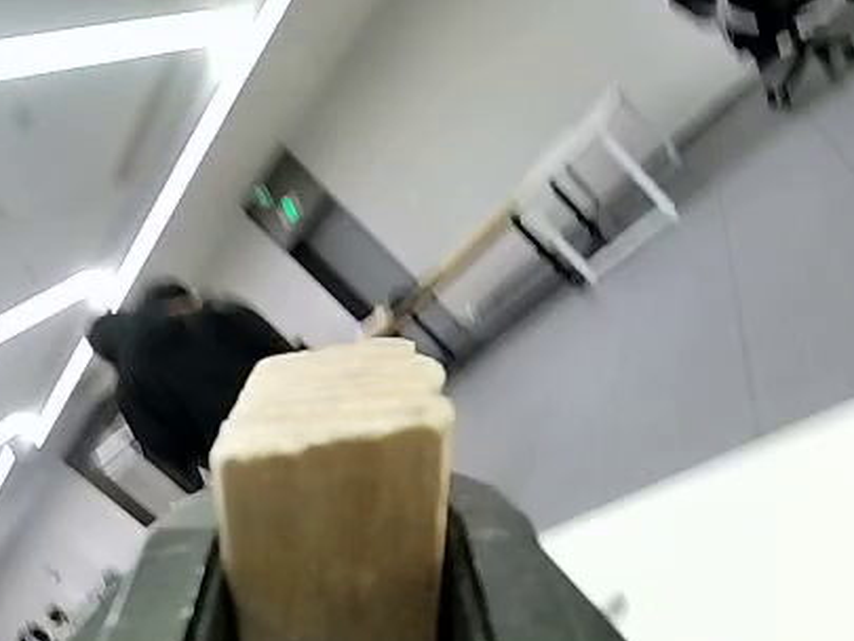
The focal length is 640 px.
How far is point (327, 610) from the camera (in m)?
0.072
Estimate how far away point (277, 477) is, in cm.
6.6
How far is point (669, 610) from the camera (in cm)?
46.0
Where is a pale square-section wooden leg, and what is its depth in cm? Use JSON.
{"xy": [332, 456], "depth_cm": 6.6}
